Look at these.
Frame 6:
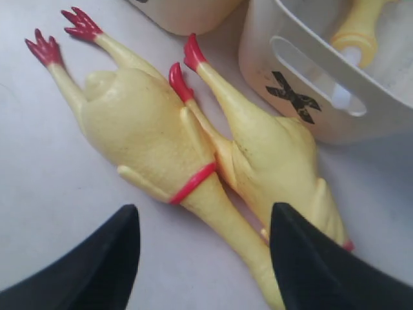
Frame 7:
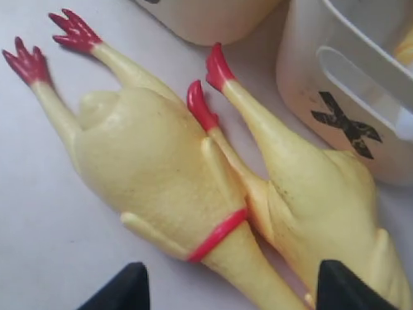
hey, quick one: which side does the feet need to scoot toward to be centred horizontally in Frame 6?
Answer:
right
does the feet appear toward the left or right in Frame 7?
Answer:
left
